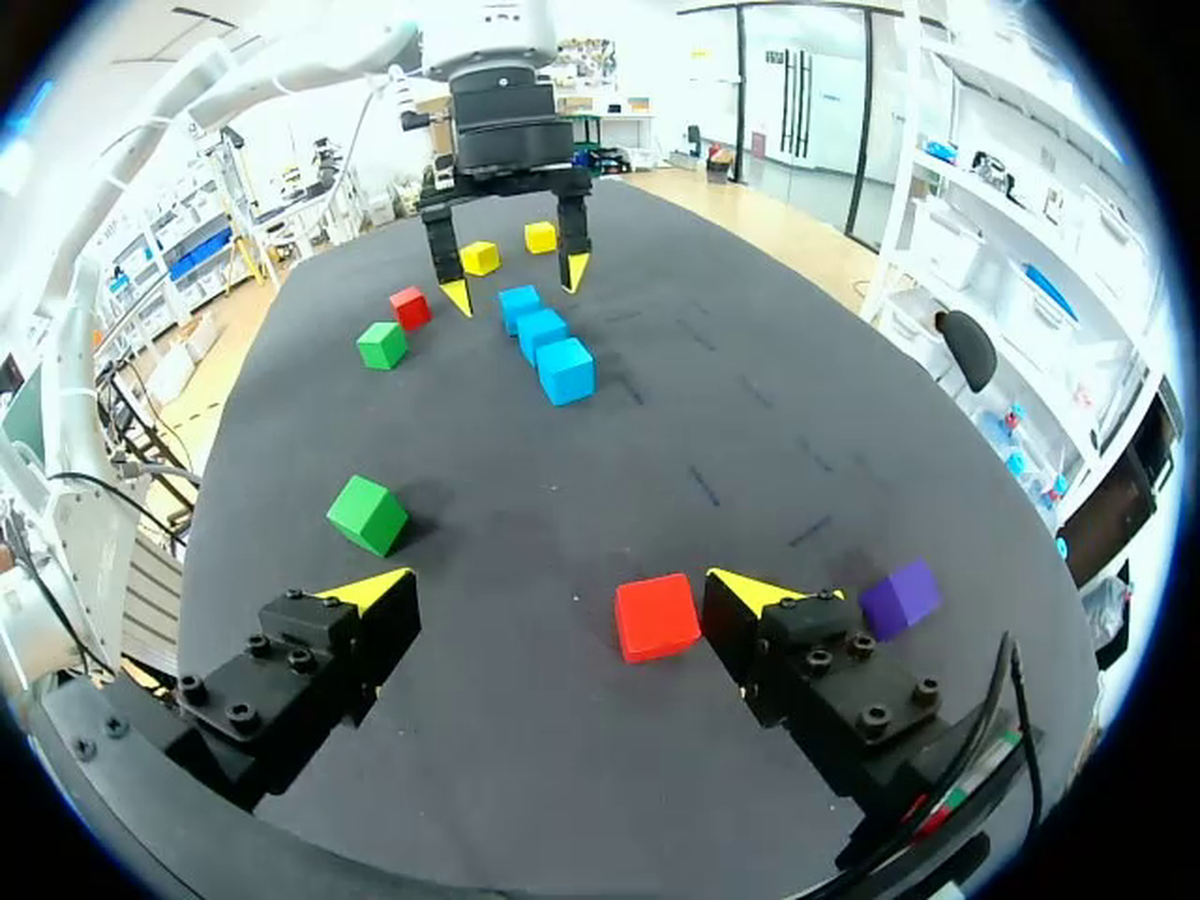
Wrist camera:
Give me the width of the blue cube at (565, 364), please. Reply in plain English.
It's about 3.5 centimetres across.

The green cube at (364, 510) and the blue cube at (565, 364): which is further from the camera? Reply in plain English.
It would be the blue cube.

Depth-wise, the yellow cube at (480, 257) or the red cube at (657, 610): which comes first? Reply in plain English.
It looks like the red cube is nearer.

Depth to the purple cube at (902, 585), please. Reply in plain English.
Around 13.5 centimetres.

